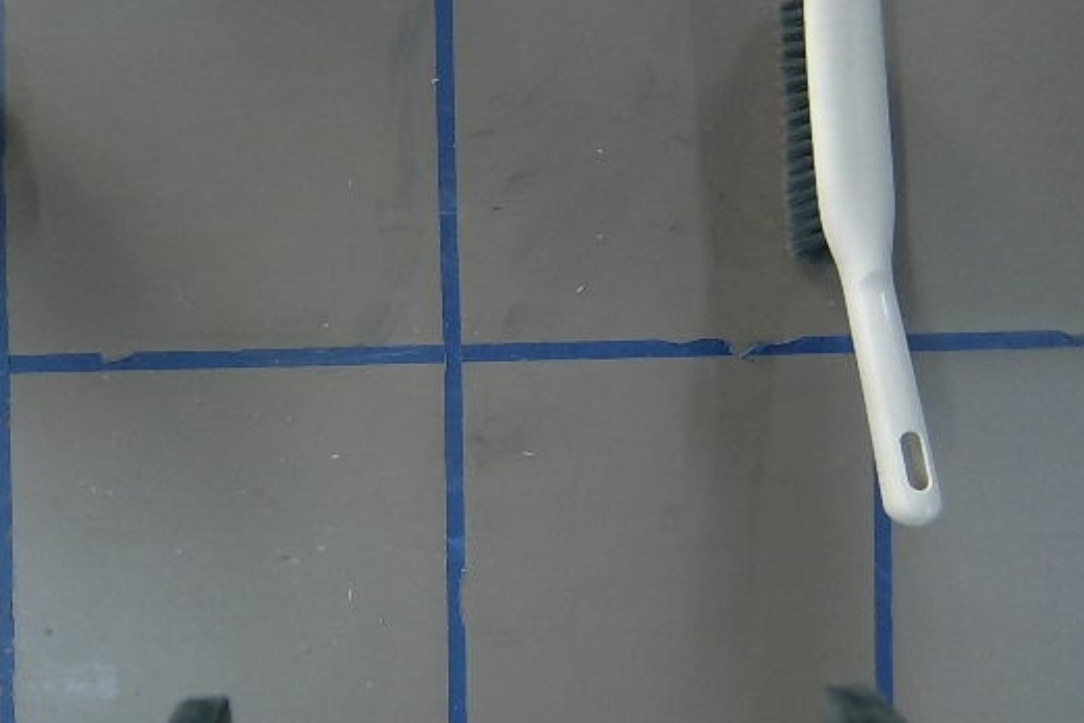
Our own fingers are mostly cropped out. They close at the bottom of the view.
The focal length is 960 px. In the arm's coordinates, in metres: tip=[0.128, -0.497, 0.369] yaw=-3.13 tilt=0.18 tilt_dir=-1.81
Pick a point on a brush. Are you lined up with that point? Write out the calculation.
Brush: pixel (860, 219)
Going straight down, the gripper lands at: (449, 517)
Gap right in the image ≈ 0.202 m
Gap up in the image ≈ 0.146 m
Image right, in the arm's axes = (cos(yaw), sin(yaw)) = (cos(-3.13), sin(-3.13)) = (-1.000, -0.012)
Image up, in the arm's axes = (-sin(yaw), cos(yaw)) = (0.012, -1.000)
Move = gap right × image right + gap up × image up = 0.202 × (-1.000, -0.012) + 0.146 × (0.012, -1.000) = (-0.200, -0.148) m
New position = tip + move = (0.128, -0.497) + (-0.200, -0.148) = (-0.072, -0.645) m
Distance to move = √((-0.200)² + (-0.148)²) = 0.249 m
Lined up (within 0.02 m)? 0.249 ≥ 0.02, so no
